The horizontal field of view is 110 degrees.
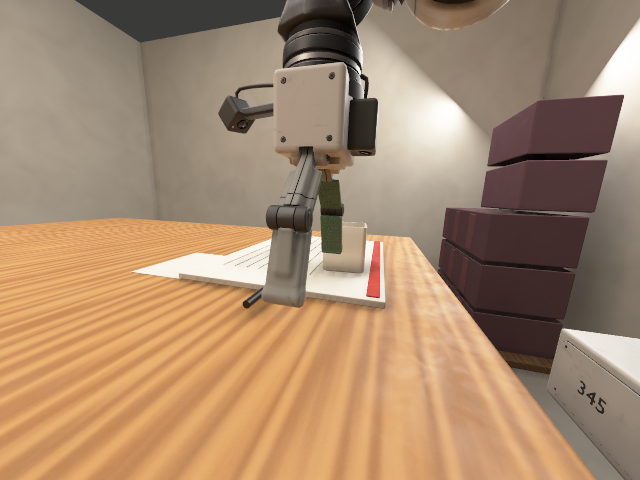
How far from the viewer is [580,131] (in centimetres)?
114.7

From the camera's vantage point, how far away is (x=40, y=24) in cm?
204.6

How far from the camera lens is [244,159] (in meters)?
2.78

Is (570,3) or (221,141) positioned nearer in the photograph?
(570,3)

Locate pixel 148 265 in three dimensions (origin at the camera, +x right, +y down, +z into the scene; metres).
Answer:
(-0.406, 0.060, 0.533)

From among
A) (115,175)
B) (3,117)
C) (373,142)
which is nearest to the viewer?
(373,142)

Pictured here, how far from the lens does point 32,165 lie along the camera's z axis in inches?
81.23

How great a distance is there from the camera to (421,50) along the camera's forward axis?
2124 millimetres

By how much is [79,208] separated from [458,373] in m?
3.51

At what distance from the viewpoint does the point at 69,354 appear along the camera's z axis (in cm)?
23.8

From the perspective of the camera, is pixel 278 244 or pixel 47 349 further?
pixel 47 349

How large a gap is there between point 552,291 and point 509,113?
168.3cm

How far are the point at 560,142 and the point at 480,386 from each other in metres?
1.60

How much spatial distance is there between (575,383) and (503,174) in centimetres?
157.1

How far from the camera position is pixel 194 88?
109.51 inches

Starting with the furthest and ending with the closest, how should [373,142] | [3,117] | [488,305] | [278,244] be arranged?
[3,117]
[488,305]
[373,142]
[278,244]

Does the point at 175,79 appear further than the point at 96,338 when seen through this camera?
Yes

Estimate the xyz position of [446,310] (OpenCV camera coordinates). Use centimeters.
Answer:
(20.0, 11.2, 35.7)

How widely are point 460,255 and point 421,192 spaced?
0.91m

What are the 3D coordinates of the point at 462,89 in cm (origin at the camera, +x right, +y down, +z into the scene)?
(132.4, -139.9, 209.6)

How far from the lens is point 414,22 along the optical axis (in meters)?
2.10

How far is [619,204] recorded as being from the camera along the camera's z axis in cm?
126.8

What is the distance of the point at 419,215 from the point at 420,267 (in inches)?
78.39
